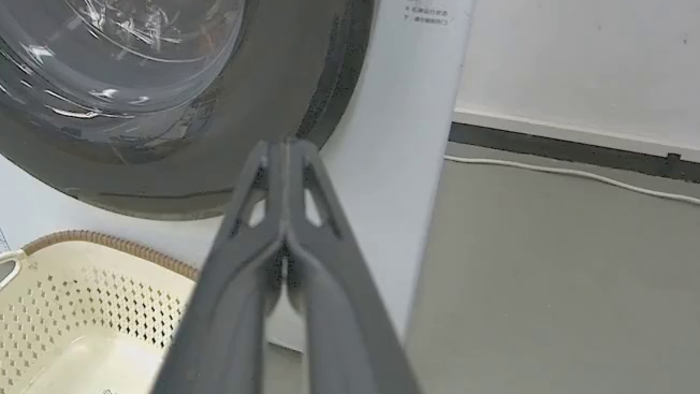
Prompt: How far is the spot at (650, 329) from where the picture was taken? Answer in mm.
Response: Roughly 759 millimeters.

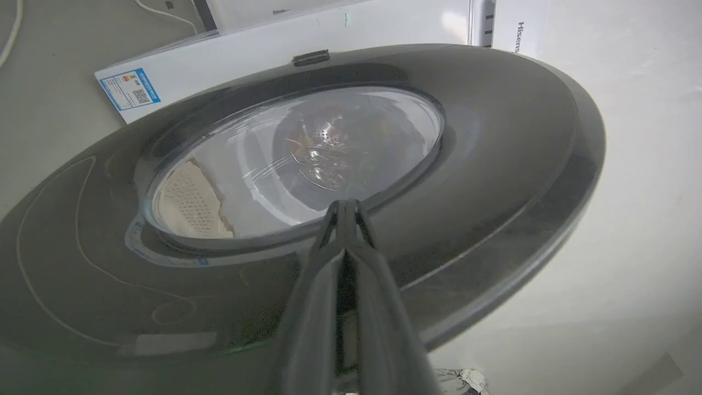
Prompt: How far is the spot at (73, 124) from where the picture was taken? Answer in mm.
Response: Roughly 487 millimeters.

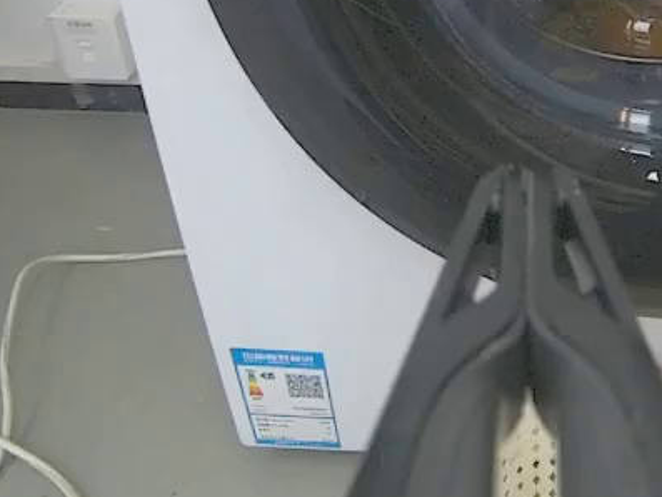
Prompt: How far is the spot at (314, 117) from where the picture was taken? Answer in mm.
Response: Roughly 454 millimeters.

